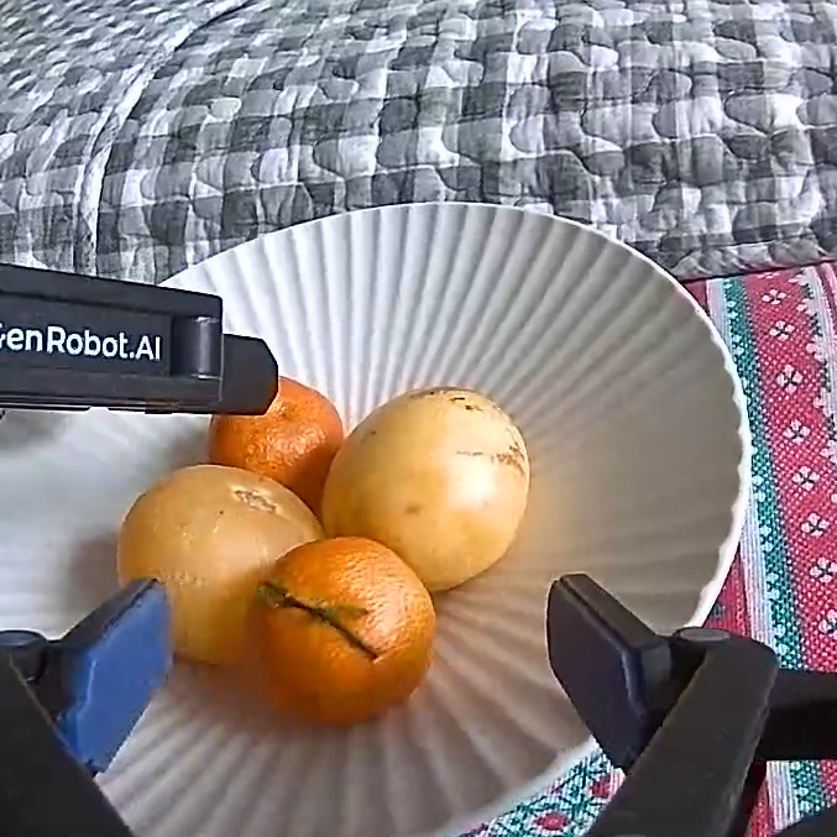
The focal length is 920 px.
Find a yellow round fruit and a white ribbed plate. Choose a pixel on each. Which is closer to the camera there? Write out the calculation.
Yellow round fruit: pixel (430, 480), depth: about 19.7 cm
White ribbed plate: pixel (534, 313), depth: about 24.7 cm
Comparison: 19.7 < 24.7
Closer: yellow round fruit
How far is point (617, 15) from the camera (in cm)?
31.7
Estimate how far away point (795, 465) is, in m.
0.213
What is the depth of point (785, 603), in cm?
18.7
